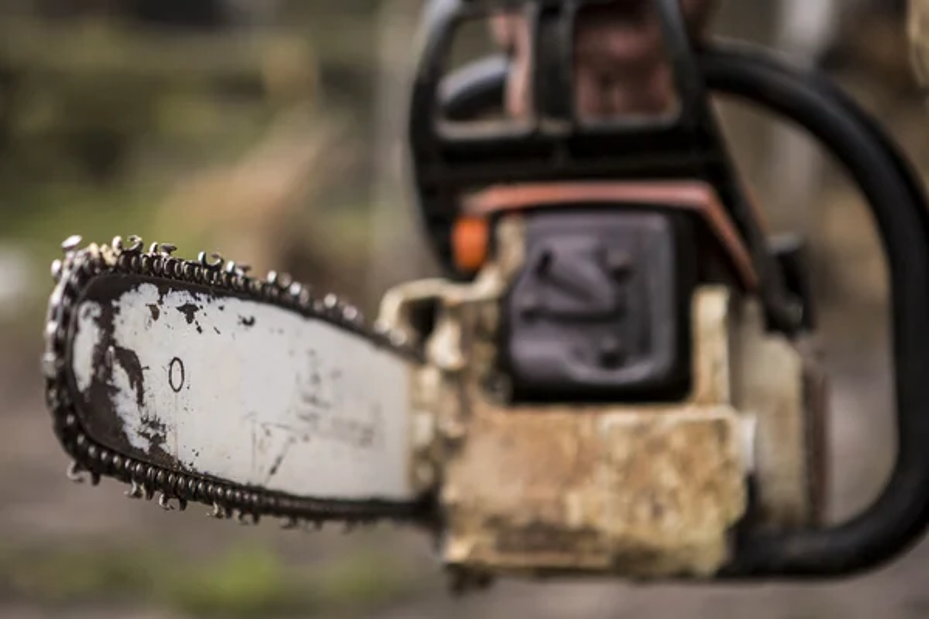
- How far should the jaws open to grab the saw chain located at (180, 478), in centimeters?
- approx. 10.6 cm
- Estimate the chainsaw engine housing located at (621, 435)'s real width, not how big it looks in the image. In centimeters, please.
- approx. 22.2 cm
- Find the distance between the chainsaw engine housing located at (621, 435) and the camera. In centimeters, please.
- approx. 100.4 cm
